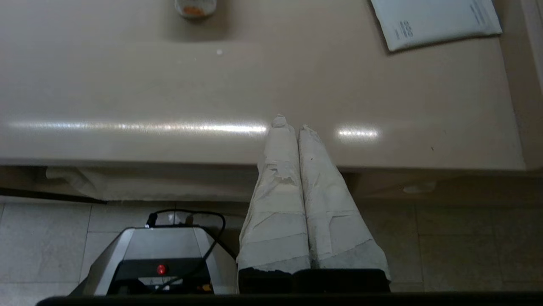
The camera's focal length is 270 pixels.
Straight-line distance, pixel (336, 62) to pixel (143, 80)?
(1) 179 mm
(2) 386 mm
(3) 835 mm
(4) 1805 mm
(1) 179 mm
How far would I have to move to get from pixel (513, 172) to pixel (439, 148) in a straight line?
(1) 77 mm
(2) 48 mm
(1) 77 mm
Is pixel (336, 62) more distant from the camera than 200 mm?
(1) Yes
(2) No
(1) Yes
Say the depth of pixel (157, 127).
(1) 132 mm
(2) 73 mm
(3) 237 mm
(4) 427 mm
(3) 237 mm
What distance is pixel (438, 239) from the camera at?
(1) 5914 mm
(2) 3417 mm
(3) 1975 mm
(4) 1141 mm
(4) 1141 mm
